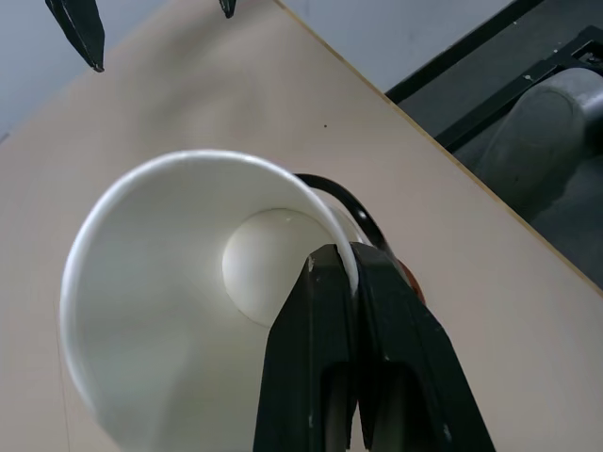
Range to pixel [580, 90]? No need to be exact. 37 cm
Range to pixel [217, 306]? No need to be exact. 14 cm
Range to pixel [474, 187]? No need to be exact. 27 cm
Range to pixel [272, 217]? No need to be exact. 14 cm
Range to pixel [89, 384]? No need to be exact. 8 cm
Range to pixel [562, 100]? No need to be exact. 37 cm
